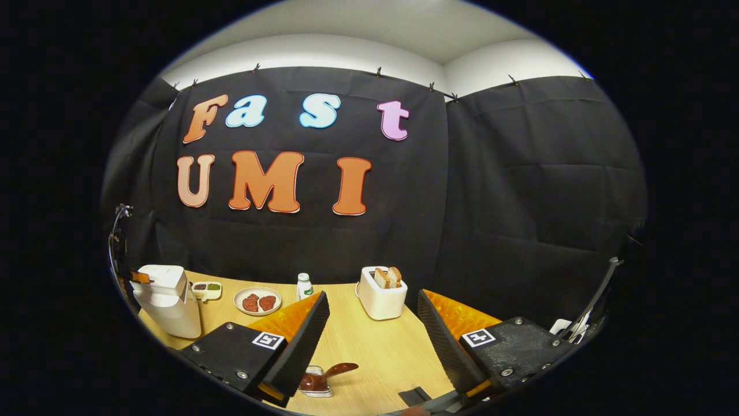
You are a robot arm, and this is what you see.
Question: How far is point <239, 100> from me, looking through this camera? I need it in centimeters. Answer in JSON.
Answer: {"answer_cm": 60.8}

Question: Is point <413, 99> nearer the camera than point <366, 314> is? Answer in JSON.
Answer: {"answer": false}

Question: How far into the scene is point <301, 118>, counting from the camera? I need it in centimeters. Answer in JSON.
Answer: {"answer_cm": 73.9}

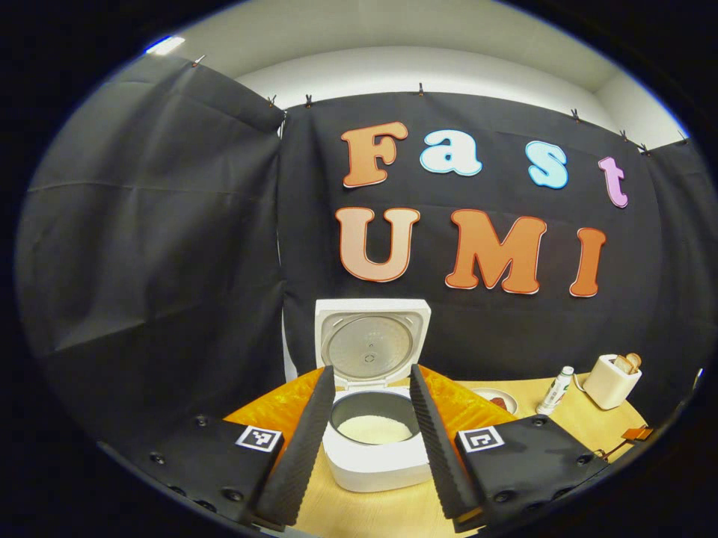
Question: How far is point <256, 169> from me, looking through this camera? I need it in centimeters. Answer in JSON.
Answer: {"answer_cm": 80.5}

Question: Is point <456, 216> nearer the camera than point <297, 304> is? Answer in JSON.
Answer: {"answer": true}

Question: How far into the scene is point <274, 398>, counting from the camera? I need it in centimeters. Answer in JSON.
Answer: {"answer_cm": 10.1}

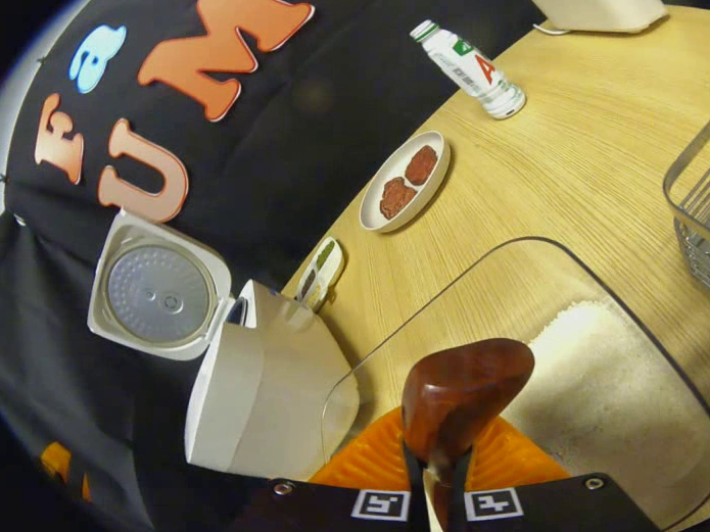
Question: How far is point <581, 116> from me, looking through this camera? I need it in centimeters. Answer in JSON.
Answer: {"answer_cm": 26.2}

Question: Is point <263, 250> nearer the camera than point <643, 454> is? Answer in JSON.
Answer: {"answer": false}

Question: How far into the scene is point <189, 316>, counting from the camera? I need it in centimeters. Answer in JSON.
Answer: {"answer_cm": 52.3}

